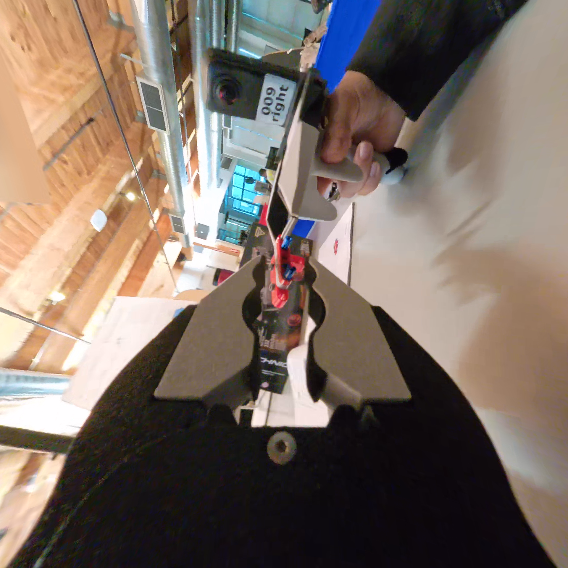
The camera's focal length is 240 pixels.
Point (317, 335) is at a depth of 82 mm.
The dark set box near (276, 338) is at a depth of 421 mm.
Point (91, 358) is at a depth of 619 mm.
